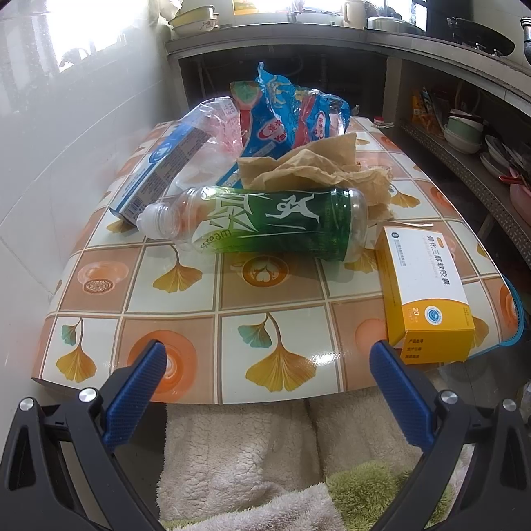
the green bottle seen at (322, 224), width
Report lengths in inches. About 2.2 in
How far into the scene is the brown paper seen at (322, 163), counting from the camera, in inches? About 8.7 in
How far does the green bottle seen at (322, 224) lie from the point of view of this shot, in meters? About 0.205 m
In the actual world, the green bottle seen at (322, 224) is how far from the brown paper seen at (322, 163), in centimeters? About 6.7 cm
